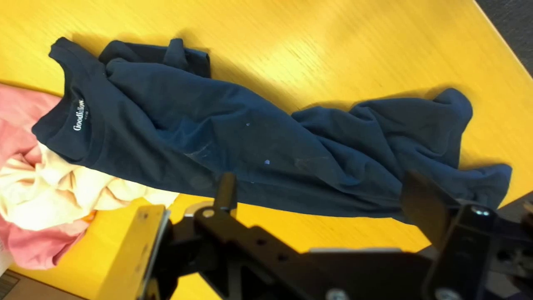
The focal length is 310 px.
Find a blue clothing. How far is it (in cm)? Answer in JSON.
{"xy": [262, 137], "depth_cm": 35.3}
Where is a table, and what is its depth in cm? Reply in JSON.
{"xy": [354, 50], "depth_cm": 34.0}
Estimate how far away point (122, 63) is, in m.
0.323
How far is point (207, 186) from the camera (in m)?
0.394
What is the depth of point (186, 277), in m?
0.548
